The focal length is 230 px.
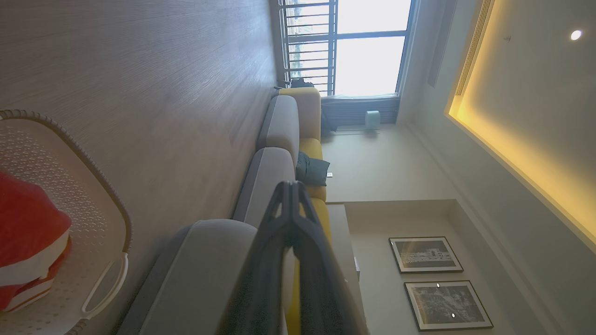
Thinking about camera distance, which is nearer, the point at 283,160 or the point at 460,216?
the point at 283,160

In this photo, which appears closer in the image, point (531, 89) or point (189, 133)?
point (189, 133)

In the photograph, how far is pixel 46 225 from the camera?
0.321 m

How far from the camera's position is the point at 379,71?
3.512 metres

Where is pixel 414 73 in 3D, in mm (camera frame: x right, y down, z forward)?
(1734, -1276, 3339)

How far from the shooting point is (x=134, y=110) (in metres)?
0.634

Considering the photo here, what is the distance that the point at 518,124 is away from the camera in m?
2.169

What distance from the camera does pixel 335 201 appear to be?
94.62 inches

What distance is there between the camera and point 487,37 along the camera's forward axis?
98.34 inches

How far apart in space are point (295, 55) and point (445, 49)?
202.7 centimetres

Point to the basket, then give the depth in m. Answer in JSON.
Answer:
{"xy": [70, 196], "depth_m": 0.378}

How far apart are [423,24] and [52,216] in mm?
3878

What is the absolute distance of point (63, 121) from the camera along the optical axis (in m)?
0.440

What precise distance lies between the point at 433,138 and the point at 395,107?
0.764 m

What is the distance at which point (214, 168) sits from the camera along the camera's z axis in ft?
3.782

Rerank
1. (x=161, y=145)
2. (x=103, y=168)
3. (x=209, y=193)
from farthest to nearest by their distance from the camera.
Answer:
(x=209, y=193), (x=161, y=145), (x=103, y=168)

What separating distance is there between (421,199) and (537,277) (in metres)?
1.086

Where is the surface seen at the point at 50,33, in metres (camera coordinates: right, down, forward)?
(-0.478, -0.248, 0.416)
